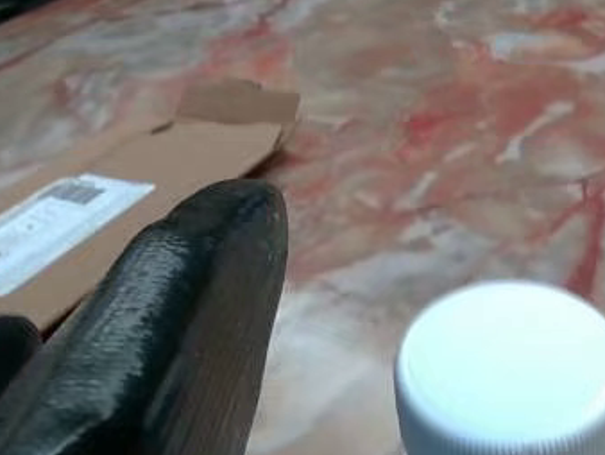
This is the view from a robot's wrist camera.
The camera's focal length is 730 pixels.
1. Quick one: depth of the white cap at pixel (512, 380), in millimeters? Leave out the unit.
85
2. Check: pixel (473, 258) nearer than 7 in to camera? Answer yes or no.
No.
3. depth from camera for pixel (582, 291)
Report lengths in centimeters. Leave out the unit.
29.1
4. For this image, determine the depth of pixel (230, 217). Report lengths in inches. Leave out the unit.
3.4
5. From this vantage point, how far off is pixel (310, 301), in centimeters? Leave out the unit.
32.8
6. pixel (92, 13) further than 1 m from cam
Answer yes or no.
No.
